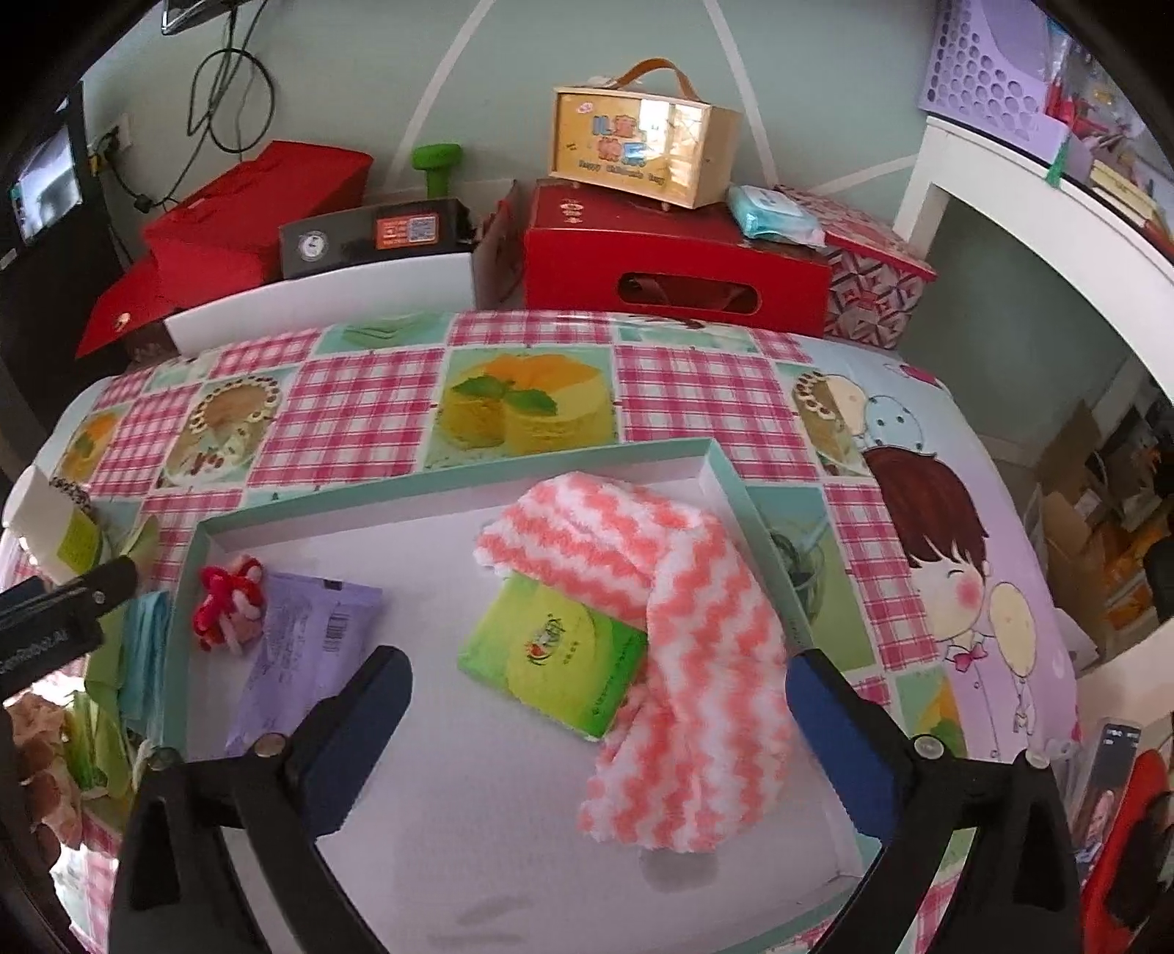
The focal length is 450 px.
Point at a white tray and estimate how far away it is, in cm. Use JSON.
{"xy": [456, 492], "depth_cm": 21.6}
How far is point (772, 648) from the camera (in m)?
0.159
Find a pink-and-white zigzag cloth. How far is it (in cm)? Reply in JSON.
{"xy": [683, 624], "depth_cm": 14.7}
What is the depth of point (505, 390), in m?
0.282
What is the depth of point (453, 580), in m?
0.204
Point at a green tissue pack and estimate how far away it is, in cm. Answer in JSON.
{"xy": [558, 654], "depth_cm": 16.4}
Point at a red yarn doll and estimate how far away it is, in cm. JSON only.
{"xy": [228, 602], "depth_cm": 16.3}
